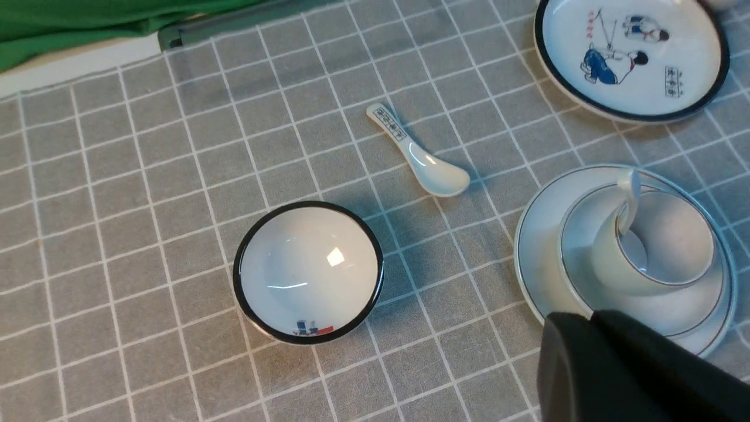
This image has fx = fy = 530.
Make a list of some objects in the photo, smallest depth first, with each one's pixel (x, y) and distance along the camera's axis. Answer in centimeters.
white ceramic spoon: [628, 180]; 36.7 cm
white saucer: [677, 313]; 39.9 cm
white mug: [668, 246]; 40.4 cm
white bowl: [308, 272]; 42.4 cm
white saucer: [542, 284]; 43.5 cm
white ceramic spoon: [439, 177]; 47.3 cm
white plate with figures: [641, 61]; 53.8 cm

